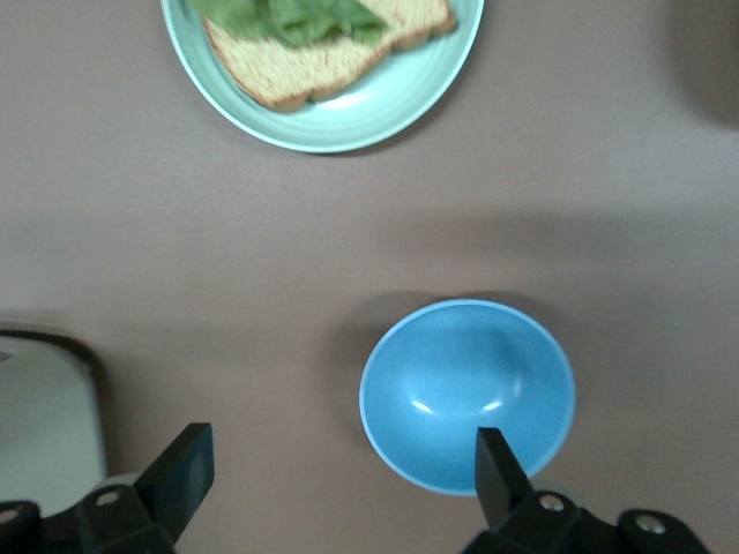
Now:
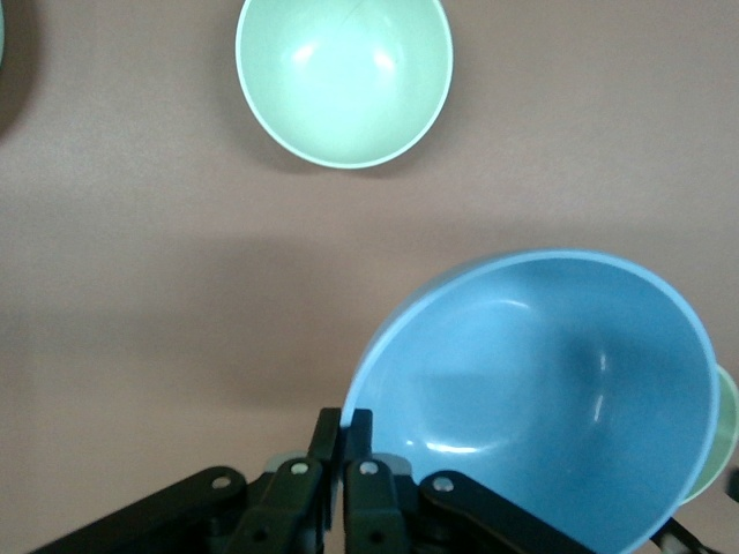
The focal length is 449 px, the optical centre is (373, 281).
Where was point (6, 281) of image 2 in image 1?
[431, 264]
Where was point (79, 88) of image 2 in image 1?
[521, 55]
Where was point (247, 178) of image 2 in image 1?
[693, 139]
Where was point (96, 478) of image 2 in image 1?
hidden
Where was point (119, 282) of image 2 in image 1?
[543, 262]
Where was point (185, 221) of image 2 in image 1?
[619, 192]
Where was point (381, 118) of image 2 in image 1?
out of view
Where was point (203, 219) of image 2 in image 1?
[639, 189]
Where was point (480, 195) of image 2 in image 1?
out of view
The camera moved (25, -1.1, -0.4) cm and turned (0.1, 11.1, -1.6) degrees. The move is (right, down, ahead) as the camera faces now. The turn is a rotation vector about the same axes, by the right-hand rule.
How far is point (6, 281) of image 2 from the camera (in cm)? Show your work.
Same point in image 1: (431, 264)
Lens distortion: small
With the camera's turn undone = (431, 264) rotated by (-0.1, -11.1, 1.6) degrees = (344, 265)
Shift in x = 344 − 6 = 338 px
Pixels from centre = 344 − 373 = -29 px
Depth = (focal length × move right − pixels from centre × move ahead) ÷ shift = (449 × 25 − (-29) × (-0.4)) ÷ 338 = (11225 − 11.6) ÷ 338 = 11213.4 ÷ 338 = 33.2 cm
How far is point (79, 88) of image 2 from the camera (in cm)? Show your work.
Same point in image 1: (521, 55)
Lens distortion: small
With the camera's turn undone = (521, 55) rotated by (-0.1, -11.1, 1.6) degrees = (435, 69)
Shift in x = 435 − 79 = 356 px
Pixels from centre = 435 − 373 = 62 px
Depth = (focal length × move right − pixels from centre × move ahead) ÷ shift = (449 × 25 − 62 × (-0.4)) ÷ 356 = (11225 − (-24.8)) ÷ 356 = 11249.8 ÷ 356 = 31.6 cm
